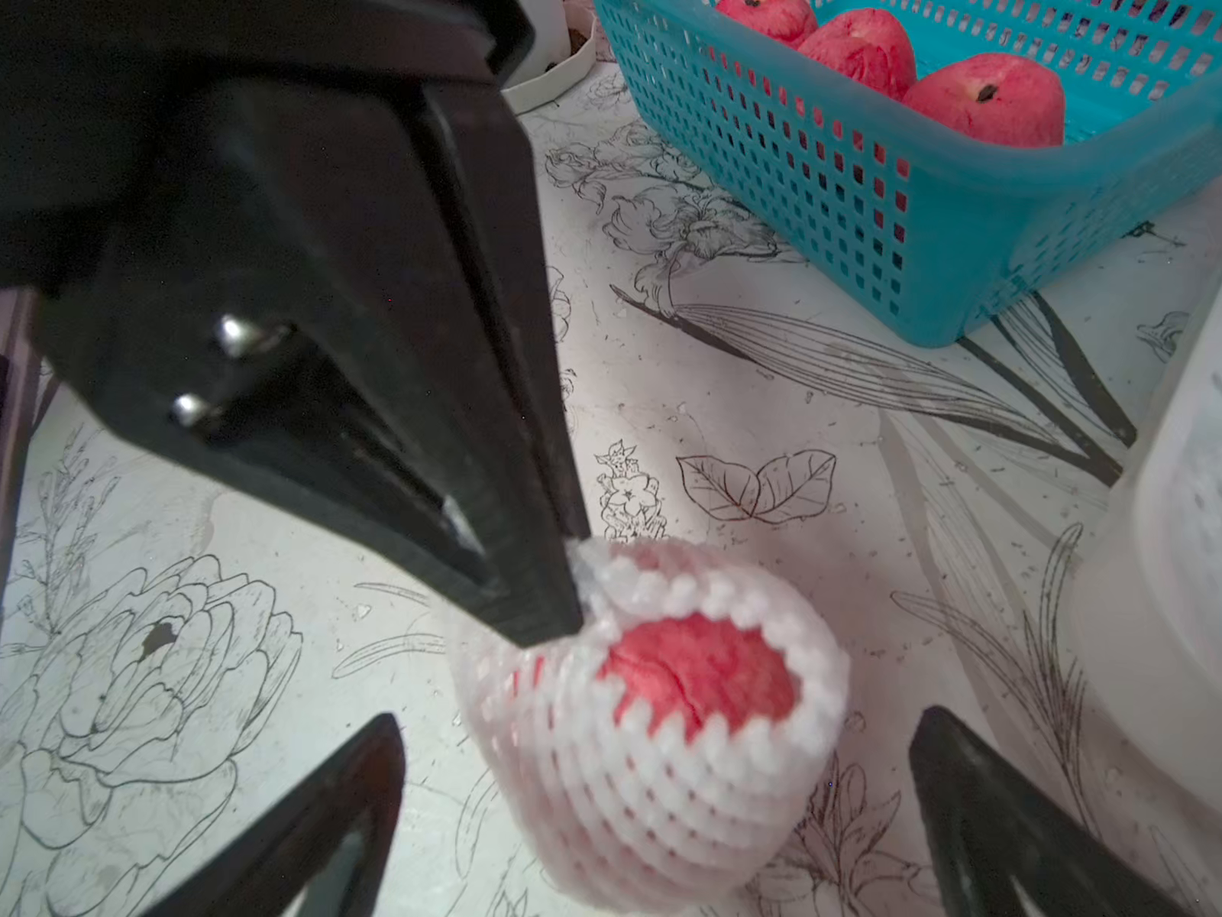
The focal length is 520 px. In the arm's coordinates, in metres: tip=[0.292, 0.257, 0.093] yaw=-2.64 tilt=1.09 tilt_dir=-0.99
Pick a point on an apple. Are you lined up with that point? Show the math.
Apple: pixel (696, 675)
Where the gripper would land if lowered vertically: (660, 744)
Gap right in the image ≈ 0.009 m
Gap up in the image ≈ 0.006 m
Image right, in the arm's axes = (cos(yaw), sin(yaw)) = (cos(-2.64), sin(-2.64)) = (-0.877, -0.481)
Image up, in the arm's axes = (-sin(yaw), cos(yaw)) = (0.481, -0.877)
Move = gap right × image right + gap up × image up = 0.009 × (-0.877, -0.481) + 0.006 × (0.481, -0.877) = (-0.005, -0.010) m
Goal = tip + move = (0.292, 0.257) + (-0.005, -0.010) = (0.287, 0.247) m
Length of the move = √((-0.005)² + (-0.010)²) = 0.011 m
Lined up (within 0.02 m)? 0.011 < 0.02, so yes
